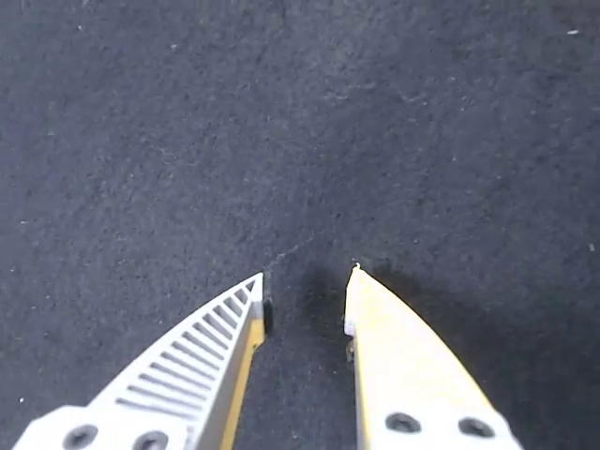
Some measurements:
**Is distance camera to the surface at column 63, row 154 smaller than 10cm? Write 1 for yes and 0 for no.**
0

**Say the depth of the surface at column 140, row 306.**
The depth is 14.6cm.

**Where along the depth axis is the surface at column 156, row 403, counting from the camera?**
The camera is 7.9cm from the surface at column 156, row 403.

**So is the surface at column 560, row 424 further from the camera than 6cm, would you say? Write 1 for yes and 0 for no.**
1

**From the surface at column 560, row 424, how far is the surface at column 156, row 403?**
Roughly 10.6cm.

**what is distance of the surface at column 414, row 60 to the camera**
Somewhere near 12.6cm.

